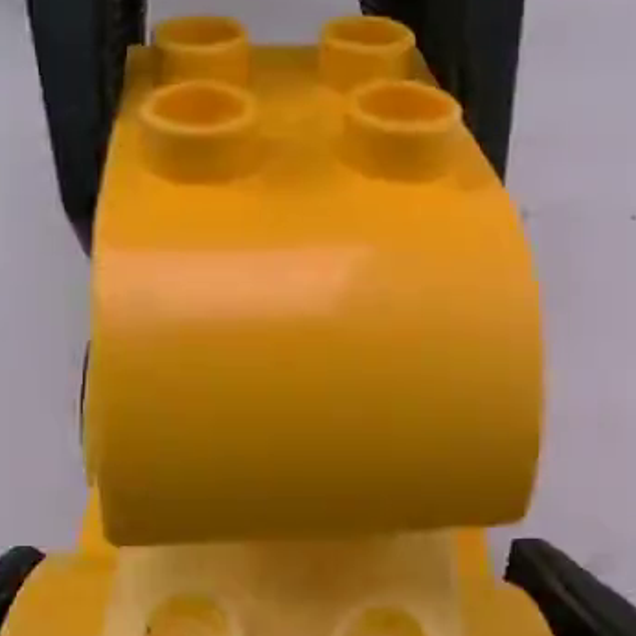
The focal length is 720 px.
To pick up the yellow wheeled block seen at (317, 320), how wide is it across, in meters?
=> ~0.032 meters
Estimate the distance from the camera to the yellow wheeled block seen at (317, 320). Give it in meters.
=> ~0.051 meters
